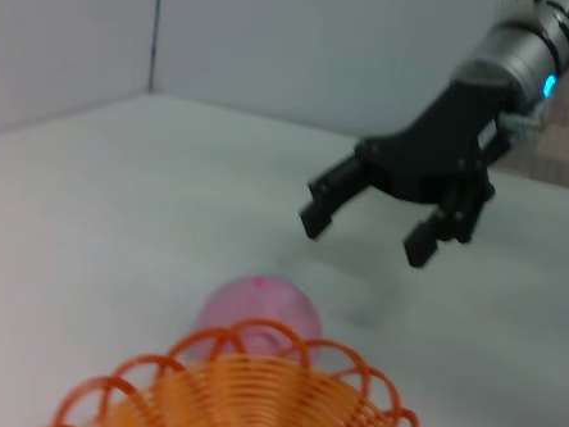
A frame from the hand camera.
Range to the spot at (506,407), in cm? approximately 15.7 cm
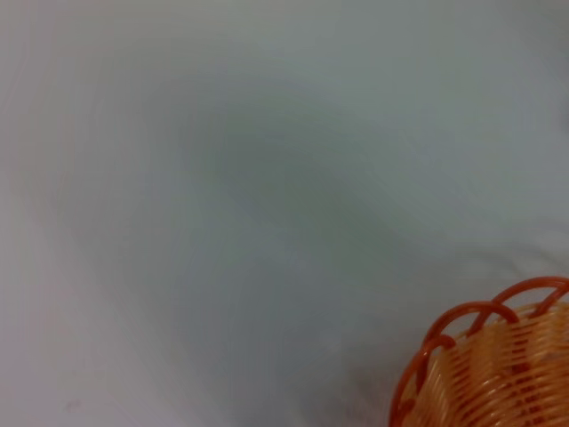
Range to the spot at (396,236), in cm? approximately 27.3 cm
